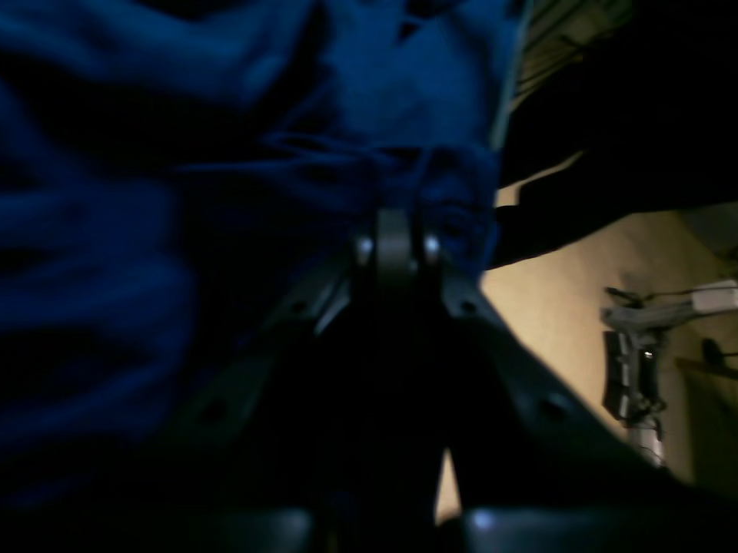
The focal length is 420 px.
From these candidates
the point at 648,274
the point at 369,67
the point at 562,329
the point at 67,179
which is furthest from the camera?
the point at 648,274

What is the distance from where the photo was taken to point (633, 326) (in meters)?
1.719

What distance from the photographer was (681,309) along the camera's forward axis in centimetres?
158.2

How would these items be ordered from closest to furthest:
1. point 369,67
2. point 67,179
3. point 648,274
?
1. point 67,179
2. point 369,67
3. point 648,274

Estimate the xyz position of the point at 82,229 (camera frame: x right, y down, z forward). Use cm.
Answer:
(-7.4, -1.2, 11.3)

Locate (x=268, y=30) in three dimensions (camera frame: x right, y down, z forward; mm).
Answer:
(-35, -88, 151)

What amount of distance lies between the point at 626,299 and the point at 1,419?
2.146 meters

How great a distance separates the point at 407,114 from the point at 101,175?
128mm

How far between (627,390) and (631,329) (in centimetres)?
30.6

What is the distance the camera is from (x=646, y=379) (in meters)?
1.659

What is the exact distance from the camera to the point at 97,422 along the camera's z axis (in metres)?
0.104

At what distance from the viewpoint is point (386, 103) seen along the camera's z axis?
18.9 centimetres

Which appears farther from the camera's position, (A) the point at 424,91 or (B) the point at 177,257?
(A) the point at 424,91

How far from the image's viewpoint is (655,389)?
1.660 metres

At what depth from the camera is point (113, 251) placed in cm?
11.5

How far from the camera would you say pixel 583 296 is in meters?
1.644

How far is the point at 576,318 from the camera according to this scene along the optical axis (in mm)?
1571

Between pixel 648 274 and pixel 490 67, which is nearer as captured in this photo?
pixel 490 67

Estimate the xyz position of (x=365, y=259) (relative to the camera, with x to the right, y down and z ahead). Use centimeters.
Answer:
(-0.1, -0.4, 9.8)

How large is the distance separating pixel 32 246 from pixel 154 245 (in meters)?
0.026

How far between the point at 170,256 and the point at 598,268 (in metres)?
1.977

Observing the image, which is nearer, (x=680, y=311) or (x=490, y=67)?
(x=490, y=67)
